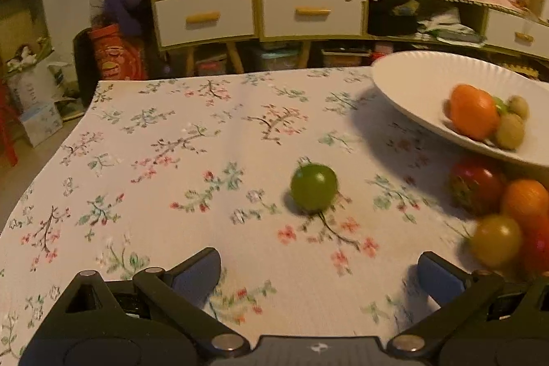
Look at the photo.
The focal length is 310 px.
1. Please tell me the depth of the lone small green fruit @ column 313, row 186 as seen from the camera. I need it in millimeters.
Around 169 millimeters.
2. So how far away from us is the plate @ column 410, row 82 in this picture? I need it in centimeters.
26.8 centimeters, roughly.
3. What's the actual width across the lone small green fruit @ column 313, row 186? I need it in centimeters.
It measures about 2.7 centimeters.
